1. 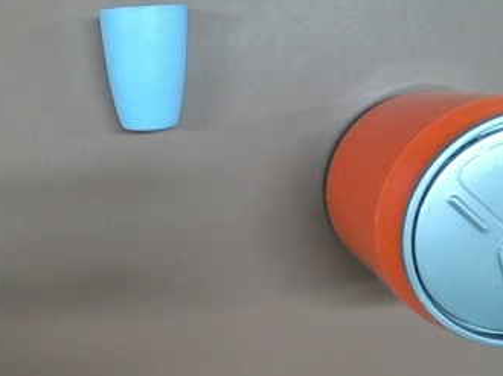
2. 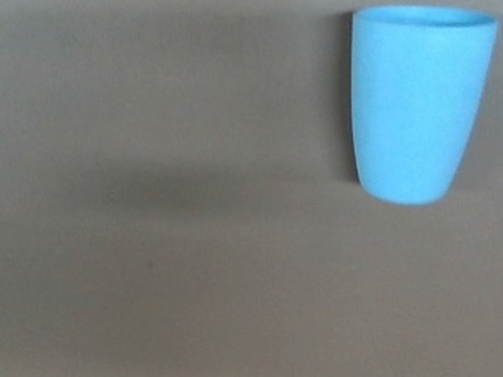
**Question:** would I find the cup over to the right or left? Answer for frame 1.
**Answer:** Left.

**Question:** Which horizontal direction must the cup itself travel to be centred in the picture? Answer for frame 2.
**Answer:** Left.

